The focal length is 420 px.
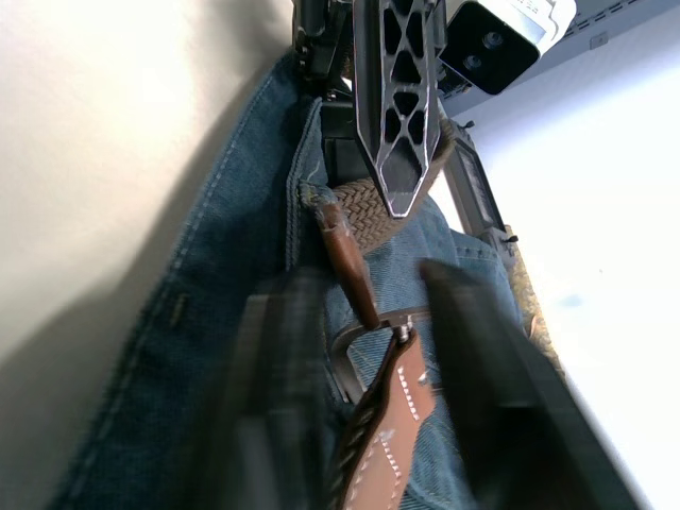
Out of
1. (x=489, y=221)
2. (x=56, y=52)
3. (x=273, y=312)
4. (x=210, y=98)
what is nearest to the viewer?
(x=273, y=312)

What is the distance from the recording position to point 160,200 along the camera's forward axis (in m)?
0.113

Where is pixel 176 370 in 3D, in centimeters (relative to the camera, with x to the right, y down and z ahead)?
(-3.7, 2.8, 9.5)

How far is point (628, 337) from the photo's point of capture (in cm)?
60.8

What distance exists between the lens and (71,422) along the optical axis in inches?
3.05

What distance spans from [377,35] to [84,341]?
0.111 meters

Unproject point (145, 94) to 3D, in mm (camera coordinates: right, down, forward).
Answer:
(-57, -45, 124)

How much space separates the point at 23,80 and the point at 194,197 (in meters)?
0.047

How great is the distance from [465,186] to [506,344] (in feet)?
1.562

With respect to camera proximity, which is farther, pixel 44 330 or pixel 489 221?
pixel 489 221

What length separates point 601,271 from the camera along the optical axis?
2.030 feet

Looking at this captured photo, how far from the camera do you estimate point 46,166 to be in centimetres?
9.2

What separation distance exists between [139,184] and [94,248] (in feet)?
0.076

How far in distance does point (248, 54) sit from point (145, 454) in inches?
6.32

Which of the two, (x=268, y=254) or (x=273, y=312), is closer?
(x=273, y=312)

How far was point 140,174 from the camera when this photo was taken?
0.111 meters

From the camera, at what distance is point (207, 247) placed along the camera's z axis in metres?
0.114

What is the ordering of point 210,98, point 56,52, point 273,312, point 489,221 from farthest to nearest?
point 489,221 > point 210,98 > point 56,52 > point 273,312

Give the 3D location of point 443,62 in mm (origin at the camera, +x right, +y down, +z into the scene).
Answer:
(50, -87, 198)

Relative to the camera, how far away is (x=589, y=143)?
2.619 ft

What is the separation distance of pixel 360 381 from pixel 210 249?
6.1 cm

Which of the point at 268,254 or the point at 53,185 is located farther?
the point at 268,254

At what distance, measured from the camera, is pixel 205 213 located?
0.387 feet
